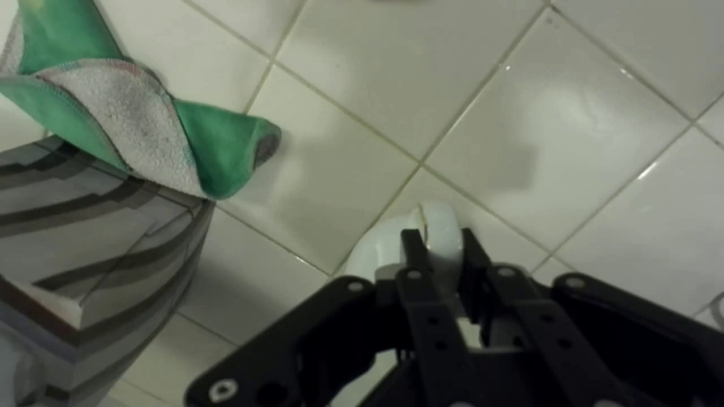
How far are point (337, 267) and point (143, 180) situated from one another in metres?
0.143

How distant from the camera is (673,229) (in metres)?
0.267

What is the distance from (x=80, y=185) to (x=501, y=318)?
23.6cm

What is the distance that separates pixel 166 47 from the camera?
256mm

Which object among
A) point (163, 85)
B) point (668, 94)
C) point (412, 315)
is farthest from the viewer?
point (163, 85)

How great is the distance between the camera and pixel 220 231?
30.8 cm

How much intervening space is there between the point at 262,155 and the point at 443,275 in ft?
0.515

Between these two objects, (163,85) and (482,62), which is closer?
(482,62)

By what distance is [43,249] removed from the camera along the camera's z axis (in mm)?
184

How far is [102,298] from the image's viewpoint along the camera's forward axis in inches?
7.22

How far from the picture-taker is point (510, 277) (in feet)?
0.413

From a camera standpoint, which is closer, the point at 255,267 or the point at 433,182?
the point at 433,182

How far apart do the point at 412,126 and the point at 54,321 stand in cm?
20.4

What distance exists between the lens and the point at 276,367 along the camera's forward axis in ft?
0.292

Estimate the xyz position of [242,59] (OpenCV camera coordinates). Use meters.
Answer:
(-0.075, -0.090, 0.253)

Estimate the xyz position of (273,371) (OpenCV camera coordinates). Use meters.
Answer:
(-0.019, 0.035, 0.088)

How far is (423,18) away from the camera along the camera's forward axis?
23.2cm

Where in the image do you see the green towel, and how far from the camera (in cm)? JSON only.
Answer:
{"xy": [141, 124], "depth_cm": 25.3}
